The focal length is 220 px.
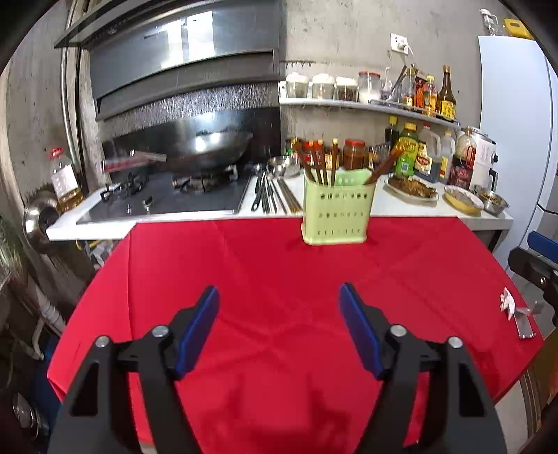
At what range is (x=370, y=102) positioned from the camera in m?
0.619

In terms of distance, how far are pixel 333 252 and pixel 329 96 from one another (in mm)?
579

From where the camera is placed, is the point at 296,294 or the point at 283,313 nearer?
the point at 283,313

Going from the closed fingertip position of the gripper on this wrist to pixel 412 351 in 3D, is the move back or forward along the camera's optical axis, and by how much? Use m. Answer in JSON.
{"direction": "back", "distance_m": 0.072}

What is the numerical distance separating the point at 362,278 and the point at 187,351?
348mm

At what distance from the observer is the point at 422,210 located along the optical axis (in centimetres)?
56.2

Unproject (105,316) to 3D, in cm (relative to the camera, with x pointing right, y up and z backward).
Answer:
(-31.9, -15.0, -27.9)

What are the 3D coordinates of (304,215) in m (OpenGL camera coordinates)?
(0.054, 0.040, -0.438)

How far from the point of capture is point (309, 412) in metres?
0.186

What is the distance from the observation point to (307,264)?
0.396 m

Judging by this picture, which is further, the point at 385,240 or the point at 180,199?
the point at 180,199

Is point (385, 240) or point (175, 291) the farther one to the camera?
point (385, 240)

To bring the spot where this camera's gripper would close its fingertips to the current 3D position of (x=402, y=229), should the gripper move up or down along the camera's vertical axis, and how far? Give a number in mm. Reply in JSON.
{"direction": "up", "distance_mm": 48}

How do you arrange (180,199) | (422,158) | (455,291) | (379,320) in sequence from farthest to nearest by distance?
1. (422,158)
2. (180,199)
3. (455,291)
4. (379,320)

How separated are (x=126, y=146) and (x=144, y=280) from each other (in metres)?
0.850

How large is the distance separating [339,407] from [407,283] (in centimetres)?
25.3

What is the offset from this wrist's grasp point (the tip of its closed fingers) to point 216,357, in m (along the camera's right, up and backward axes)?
(-0.084, -0.130, -0.119)

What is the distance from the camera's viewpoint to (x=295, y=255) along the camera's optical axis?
0.417 m

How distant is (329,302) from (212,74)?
86.1 centimetres

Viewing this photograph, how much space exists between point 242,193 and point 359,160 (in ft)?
1.614

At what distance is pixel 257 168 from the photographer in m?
0.796

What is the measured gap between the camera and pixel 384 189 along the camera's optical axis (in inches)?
26.98

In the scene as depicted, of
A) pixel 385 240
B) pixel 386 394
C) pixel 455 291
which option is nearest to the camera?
pixel 386 394

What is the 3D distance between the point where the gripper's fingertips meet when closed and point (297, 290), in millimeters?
226

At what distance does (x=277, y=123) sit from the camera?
79.2cm

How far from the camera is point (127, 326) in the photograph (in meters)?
0.272

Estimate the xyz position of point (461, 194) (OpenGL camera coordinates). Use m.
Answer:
(0.697, 0.155, -0.586)
